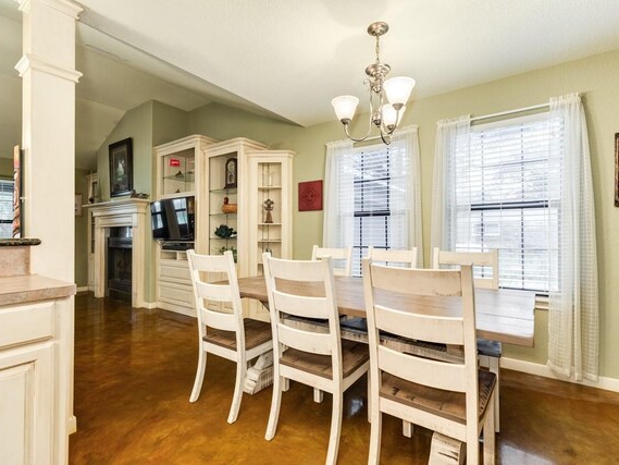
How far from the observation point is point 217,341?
199 centimetres

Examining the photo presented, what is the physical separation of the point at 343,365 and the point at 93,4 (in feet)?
8.44

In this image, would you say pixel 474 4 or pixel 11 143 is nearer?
pixel 474 4

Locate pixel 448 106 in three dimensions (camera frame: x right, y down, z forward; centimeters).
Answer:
(133, -120, 284)

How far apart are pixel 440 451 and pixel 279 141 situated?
3.69 meters

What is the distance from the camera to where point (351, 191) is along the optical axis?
133 inches

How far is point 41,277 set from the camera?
143 centimetres

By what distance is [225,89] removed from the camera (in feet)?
9.61

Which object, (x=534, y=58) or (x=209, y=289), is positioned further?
(x=534, y=58)

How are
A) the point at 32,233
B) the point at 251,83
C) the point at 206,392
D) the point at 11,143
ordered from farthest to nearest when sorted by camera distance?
the point at 11,143, the point at 251,83, the point at 206,392, the point at 32,233

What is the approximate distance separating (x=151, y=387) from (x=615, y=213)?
3.65 meters

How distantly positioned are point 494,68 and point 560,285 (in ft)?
5.93

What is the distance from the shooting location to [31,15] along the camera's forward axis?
64.7 inches

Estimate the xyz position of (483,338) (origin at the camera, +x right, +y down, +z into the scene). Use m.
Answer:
(0.67, 0.41, 1.15)

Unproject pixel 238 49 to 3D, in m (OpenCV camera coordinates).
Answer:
(-0.53, -1.38, 2.29)

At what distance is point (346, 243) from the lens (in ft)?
11.1

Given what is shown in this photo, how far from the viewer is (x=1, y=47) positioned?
133 inches

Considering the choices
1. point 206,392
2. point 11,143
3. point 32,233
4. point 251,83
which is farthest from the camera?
point 11,143

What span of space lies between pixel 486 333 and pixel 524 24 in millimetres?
2019

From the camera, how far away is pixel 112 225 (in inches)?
204

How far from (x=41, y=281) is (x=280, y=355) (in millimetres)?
1157

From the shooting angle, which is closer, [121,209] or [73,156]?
[73,156]

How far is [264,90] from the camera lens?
9.62 feet
